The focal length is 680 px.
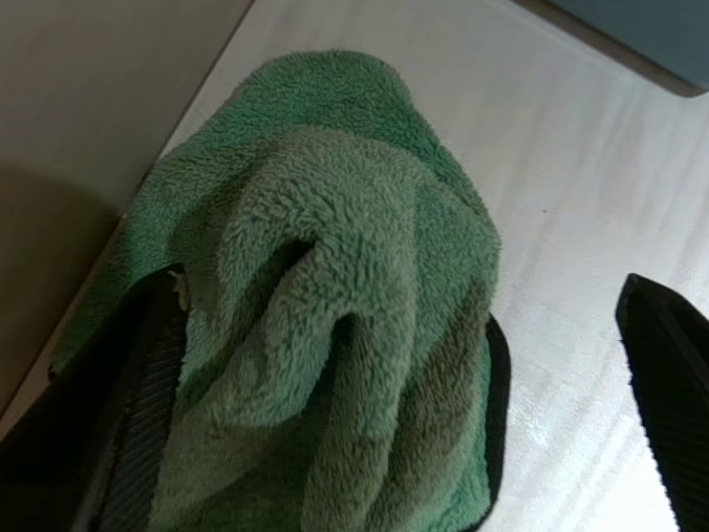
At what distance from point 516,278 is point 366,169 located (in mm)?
118

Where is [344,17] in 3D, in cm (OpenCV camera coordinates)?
(-0.4, -8.5, 24.1)

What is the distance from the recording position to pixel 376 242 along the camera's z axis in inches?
4.82

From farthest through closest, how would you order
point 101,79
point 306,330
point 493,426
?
point 493,426
point 101,79
point 306,330

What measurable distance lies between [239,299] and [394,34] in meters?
0.139

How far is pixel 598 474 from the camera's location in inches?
8.96

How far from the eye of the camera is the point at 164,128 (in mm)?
222

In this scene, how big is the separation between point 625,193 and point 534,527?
12.0cm

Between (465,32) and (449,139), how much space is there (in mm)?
39

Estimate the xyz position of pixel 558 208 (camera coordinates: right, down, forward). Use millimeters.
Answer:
(71, -20, 240)

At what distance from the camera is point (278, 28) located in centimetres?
23.8

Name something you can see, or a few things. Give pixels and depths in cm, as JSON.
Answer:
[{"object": "cloth", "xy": [320, 348], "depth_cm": 12.8}]

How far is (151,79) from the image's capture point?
19.4 cm

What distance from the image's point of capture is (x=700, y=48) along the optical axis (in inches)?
9.01

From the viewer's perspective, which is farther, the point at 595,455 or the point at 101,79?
the point at 595,455

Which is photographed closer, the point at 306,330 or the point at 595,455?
the point at 306,330

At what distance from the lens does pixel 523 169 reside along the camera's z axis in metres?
0.241

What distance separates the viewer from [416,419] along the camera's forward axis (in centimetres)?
15.5
